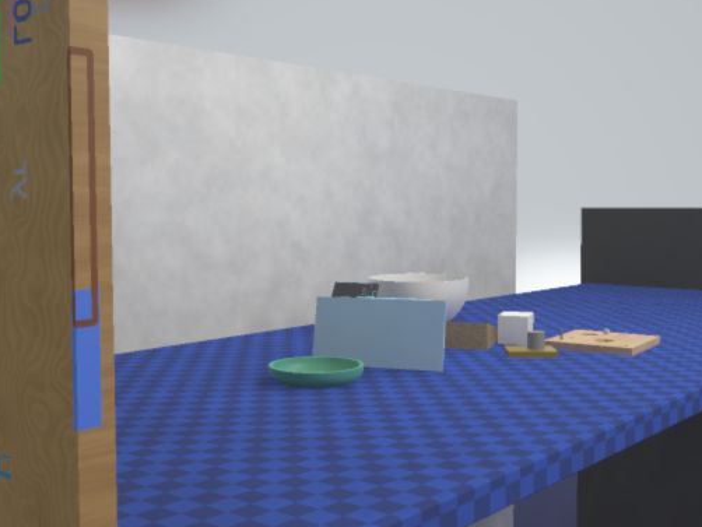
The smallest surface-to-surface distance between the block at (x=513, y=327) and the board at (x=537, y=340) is 54 millimeters.
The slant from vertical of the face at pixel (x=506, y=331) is 0 deg.
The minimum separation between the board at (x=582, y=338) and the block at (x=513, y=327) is 27 millimeters.
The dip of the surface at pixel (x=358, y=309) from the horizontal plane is 76 deg.
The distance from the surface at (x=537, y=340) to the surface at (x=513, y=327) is 102 millimeters.
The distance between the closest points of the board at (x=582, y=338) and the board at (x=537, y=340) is 28 millimeters.
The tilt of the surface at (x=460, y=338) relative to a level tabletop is 90 deg.
